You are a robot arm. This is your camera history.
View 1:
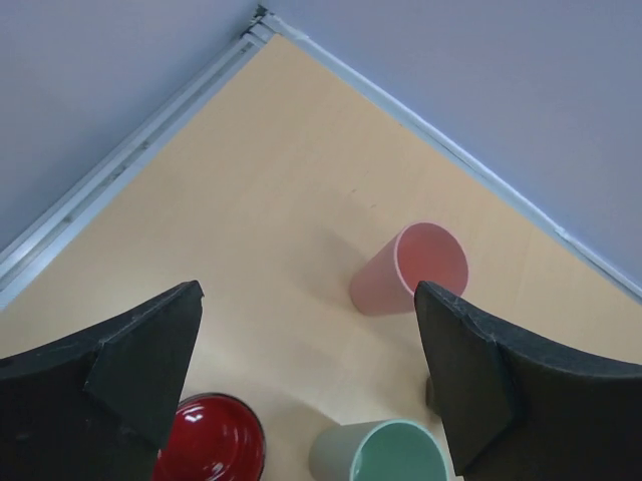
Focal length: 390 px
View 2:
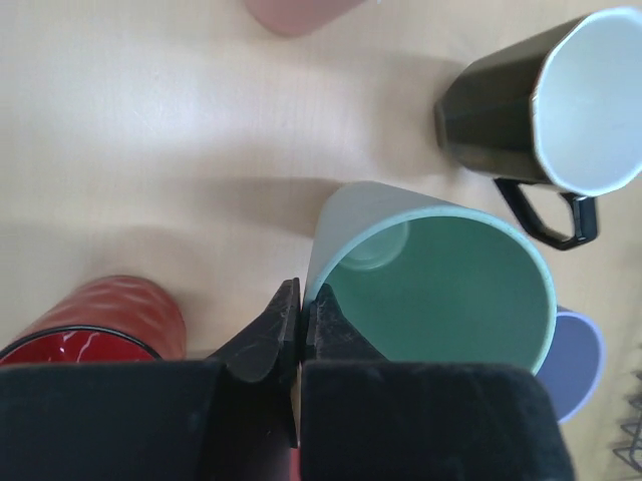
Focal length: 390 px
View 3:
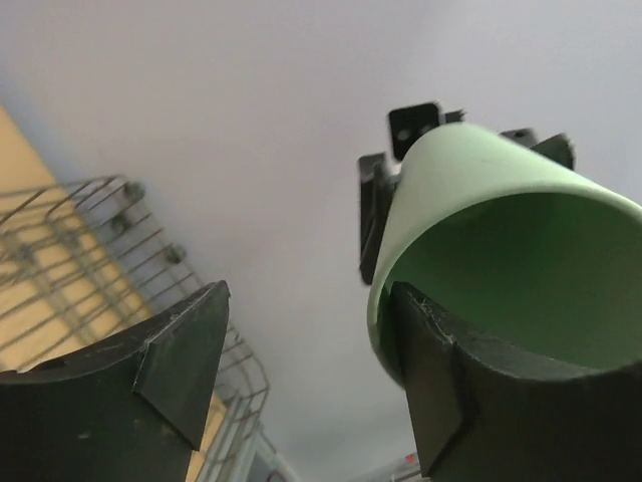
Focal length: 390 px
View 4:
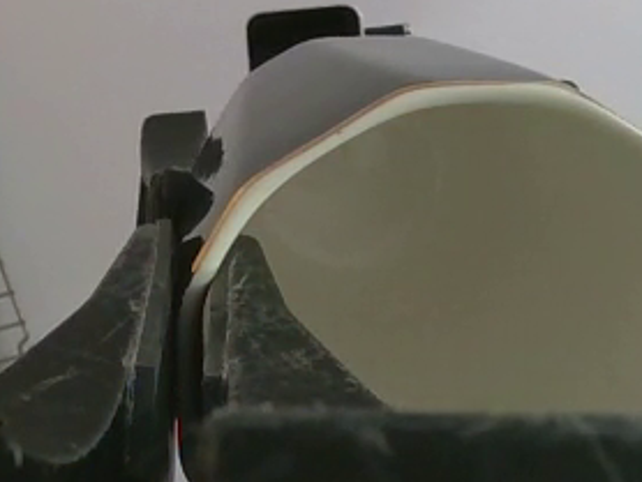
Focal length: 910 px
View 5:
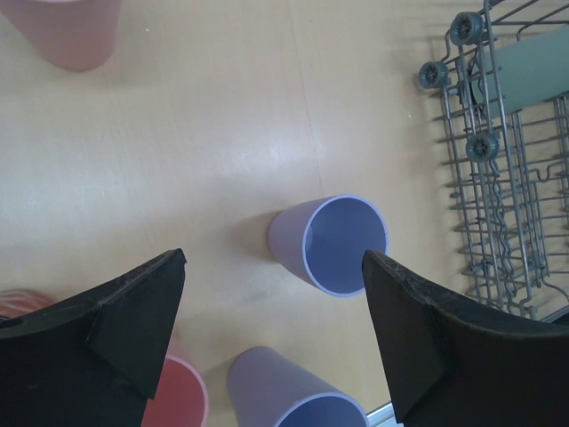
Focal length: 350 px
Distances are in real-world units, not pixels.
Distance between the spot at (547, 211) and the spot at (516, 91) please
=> About 0.225 m
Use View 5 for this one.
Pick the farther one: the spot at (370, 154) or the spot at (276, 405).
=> The spot at (370, 154)
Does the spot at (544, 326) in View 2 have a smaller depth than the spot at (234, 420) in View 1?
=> Yes
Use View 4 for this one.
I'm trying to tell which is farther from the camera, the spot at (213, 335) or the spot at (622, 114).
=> The spot at (622, 114)
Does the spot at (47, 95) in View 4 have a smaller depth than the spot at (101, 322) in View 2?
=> No
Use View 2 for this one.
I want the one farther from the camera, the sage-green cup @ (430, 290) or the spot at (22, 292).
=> The spot at (22, 292)
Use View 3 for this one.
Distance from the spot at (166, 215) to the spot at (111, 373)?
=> About 0.624 m
